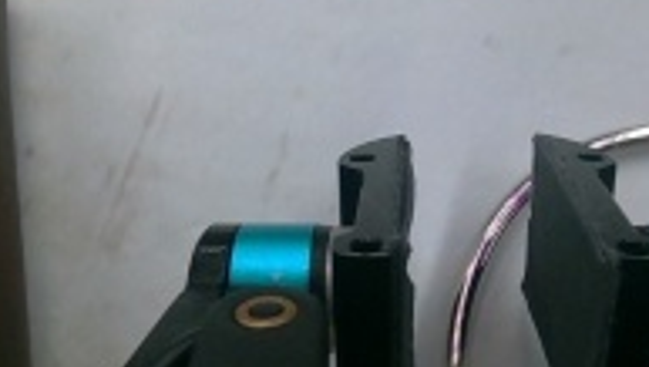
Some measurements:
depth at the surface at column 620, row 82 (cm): 13
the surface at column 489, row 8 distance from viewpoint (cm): 14
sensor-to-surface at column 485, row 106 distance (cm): 13
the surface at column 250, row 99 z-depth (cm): 13
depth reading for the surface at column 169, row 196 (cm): 12
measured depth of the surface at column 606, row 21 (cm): 14
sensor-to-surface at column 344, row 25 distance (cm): 14
